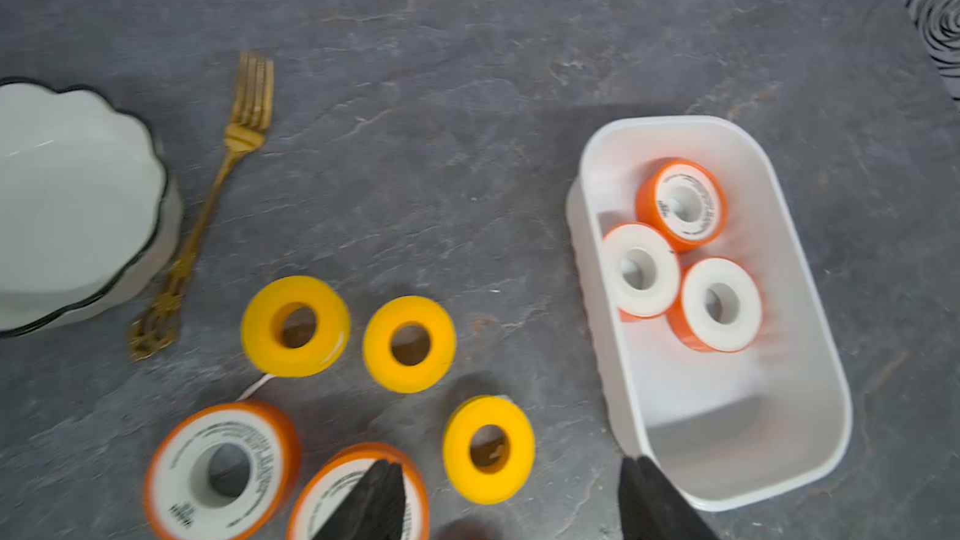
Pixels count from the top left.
Input: Would the test x > width / 2 evaluate to true for the scalloped bowl at pixel (55, 209)? Answer in JSON.
Output: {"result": "no"}
Input: If this photo were flipped upside down, would the orange-flanged sealing tape spool at pixel (198, 520) appear above the gold fork at pixel (157, 328)? Answer in JSON.
Output: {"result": "yes"}
Input: With the picture turned half a revolution, where would the orange-flanged sealing tape spool at pixel (198, 520) lie relative to the gripper, left or right? Answer in JSON.
Output: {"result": "right"}
Input: Reading the picture as a north-up map, is the gold fork at pixel (157, 328) further south than the orange-flanged sealing tape spool at pixel (198, 520)? Answer in JSON.
Output: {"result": "no"}
